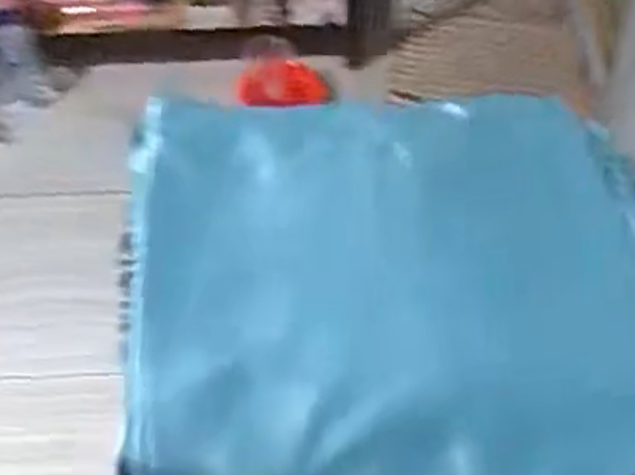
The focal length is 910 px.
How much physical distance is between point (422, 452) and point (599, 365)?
0.122 m

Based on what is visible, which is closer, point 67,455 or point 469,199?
point 469,199

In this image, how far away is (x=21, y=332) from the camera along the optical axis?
5.427ft

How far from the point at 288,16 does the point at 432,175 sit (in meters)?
1.479

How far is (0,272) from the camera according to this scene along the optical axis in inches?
67.68

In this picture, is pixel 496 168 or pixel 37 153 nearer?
pixel 496 168

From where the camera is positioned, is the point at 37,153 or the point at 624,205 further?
the point at 37,153

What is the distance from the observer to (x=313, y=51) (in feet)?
6.968

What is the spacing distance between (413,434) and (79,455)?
3.666 ft

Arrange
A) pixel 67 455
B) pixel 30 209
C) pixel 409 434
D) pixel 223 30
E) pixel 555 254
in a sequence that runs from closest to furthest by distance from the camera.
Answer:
pixel 409 434
pixel 555 254
pixel 67 455
pixel 30 209
pixel 223 30

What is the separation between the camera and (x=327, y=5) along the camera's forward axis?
196.0 centimetres

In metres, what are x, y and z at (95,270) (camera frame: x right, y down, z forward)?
(-0.395, 0.058, 1.679)

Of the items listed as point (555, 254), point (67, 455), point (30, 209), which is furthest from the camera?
point (30, 209)

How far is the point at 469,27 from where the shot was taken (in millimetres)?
2197

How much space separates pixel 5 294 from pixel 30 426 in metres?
0.280

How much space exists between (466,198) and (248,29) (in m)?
1.471

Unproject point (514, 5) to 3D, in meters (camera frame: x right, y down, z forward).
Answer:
(0.475, -0.562, 2.158)

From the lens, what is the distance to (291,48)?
205.9 centimetres

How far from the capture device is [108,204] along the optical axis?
1.752 m

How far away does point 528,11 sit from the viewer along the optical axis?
7.115 feet

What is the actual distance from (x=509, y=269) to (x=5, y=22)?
5.010 ft

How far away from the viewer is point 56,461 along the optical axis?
4.940 feet

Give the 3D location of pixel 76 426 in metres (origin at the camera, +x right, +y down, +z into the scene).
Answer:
(-0.388, 0.306, 1.533)
